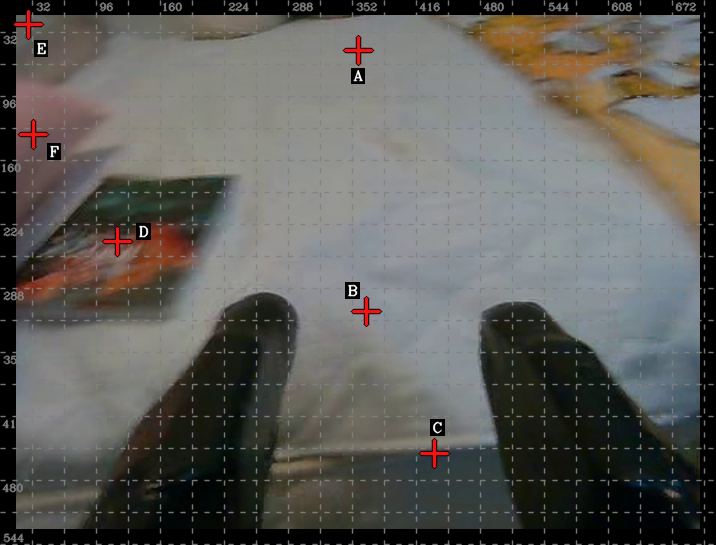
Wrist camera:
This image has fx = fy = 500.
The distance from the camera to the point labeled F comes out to forty-seven centimetres.
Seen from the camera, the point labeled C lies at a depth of thirty-six centimetres.
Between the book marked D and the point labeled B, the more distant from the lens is the book marked D.
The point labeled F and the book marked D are fifteen centimetres apart.
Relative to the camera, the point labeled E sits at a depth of one hundred centimetres.
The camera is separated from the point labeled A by ninety-three centimetres.
